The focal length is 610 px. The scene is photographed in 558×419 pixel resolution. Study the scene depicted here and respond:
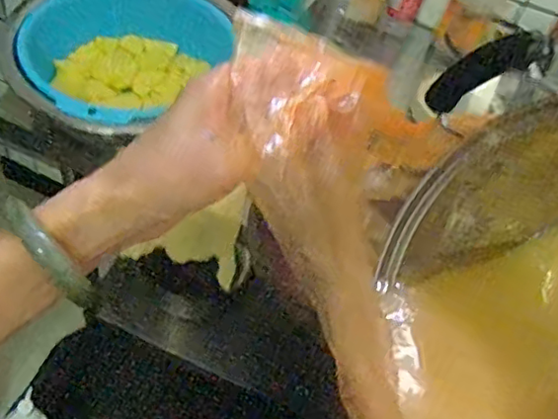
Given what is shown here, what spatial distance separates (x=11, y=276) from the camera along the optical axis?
0.287 m

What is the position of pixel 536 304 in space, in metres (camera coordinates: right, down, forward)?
(0.194, 0.074, 0.488)

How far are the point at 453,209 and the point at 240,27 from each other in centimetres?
26.8

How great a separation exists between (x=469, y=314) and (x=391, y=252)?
0.084m

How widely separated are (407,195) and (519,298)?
0.402ft

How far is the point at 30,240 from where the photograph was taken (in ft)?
0.916

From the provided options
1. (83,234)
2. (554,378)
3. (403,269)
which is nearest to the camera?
(83,234)

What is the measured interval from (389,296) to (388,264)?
25mm

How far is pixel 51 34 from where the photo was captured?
892 millimetres

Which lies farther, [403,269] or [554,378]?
[403,269]

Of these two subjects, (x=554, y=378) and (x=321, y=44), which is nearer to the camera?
(x=321, y=44)

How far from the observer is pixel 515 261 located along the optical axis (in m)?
0.510

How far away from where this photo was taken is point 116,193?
28.0 centimetres

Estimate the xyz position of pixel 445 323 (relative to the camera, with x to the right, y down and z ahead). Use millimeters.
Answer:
(130, 91, 499)

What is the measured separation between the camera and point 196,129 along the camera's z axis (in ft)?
0.934

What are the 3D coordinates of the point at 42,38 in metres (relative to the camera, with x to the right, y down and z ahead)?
(-0.352, -0.254, 0.879)

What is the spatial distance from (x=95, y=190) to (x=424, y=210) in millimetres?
278

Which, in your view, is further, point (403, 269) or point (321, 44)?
point (403, 269)

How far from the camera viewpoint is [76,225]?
28.2 cm

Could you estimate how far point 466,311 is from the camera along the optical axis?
1.662 feet

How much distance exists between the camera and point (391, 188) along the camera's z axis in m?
0.461

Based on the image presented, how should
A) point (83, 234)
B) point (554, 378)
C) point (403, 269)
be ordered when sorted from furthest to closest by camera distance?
point (403, 269), point (554, 378), point (83, 234)
